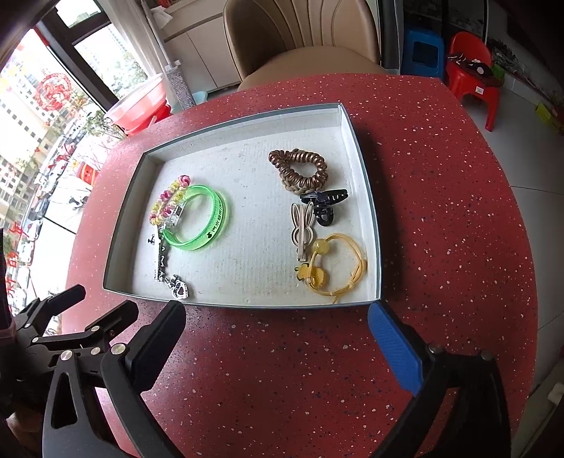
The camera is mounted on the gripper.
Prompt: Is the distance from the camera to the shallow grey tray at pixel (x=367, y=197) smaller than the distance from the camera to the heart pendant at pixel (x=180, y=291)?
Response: Yes

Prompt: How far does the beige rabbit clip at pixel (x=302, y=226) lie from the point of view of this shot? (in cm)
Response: 18.6

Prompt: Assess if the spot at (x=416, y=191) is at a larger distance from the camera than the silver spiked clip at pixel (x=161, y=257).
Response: No

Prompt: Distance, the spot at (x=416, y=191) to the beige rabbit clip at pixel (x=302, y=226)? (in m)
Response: 0.120

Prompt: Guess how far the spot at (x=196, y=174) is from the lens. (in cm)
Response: 25.0

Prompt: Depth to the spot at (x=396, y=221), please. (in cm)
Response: 17.4

